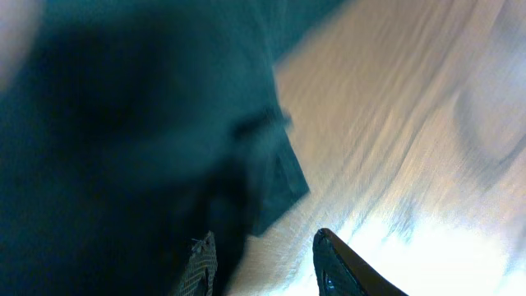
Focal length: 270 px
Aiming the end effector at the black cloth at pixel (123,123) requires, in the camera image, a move up.
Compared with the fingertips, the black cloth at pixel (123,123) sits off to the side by 7.8 centimetres to the left.
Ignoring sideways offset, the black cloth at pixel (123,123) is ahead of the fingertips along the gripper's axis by 6.8 centimetres.
